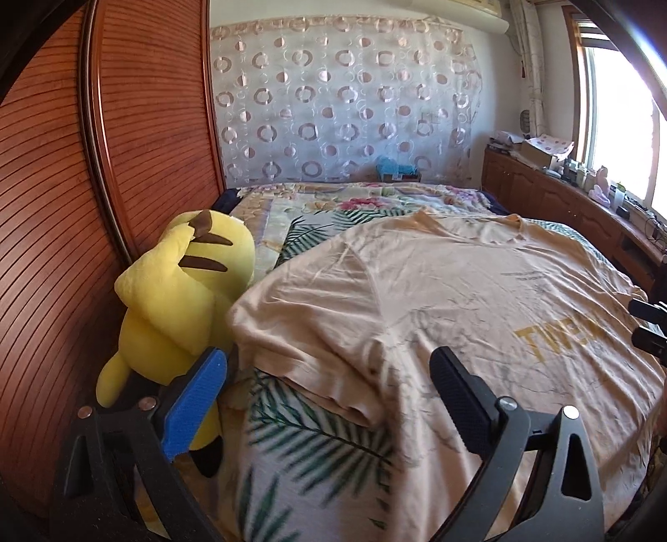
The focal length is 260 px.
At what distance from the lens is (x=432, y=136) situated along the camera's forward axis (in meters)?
1.76

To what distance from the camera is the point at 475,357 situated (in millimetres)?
193

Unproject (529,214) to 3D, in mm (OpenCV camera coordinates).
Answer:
(1496, -489, 1419)

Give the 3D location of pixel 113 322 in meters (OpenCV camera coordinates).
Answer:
(-0.511, 0.098, 0.453)

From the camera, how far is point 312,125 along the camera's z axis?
1739mm

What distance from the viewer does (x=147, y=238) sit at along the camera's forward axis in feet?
1.92

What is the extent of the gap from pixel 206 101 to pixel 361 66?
1.30m

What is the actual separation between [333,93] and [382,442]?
6.890ft

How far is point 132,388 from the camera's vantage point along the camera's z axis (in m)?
0.35

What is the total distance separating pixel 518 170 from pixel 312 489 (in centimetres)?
222.7

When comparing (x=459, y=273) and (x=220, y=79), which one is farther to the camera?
(x=220, y=79)

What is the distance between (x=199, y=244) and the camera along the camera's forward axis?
445 millimetres

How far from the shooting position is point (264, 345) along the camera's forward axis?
0.688ft

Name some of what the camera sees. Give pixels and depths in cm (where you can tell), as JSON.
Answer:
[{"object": "bed", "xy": [334, 200], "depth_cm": 118.5}, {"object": "low wooden cabinet", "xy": [542, 187]}, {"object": "bright window", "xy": [617, 125]}]

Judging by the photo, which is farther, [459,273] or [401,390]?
[459,273]

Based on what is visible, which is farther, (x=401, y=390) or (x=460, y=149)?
(x=460, y=149)

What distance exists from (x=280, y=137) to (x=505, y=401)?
2.12 metres

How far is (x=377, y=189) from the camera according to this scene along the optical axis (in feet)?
4.20
